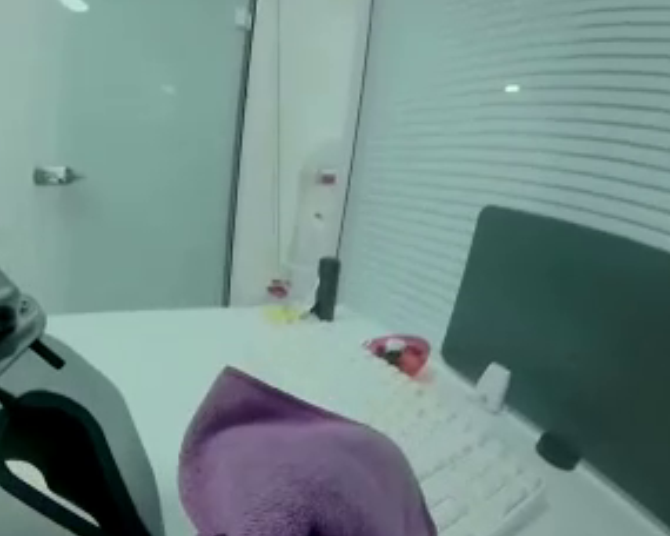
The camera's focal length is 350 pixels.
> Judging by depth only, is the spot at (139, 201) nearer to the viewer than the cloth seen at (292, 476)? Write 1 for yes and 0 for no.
0
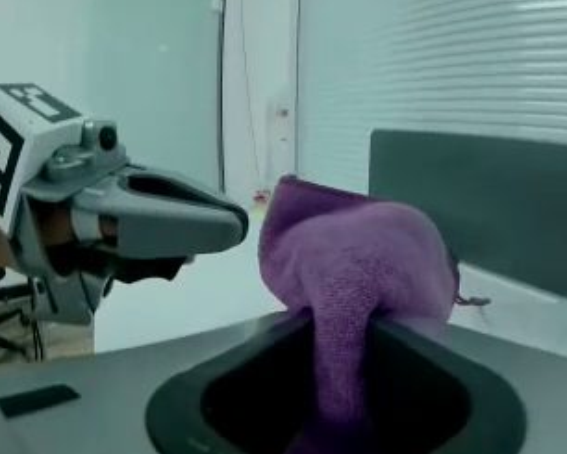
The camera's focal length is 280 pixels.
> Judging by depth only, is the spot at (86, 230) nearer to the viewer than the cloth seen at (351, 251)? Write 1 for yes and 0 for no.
0
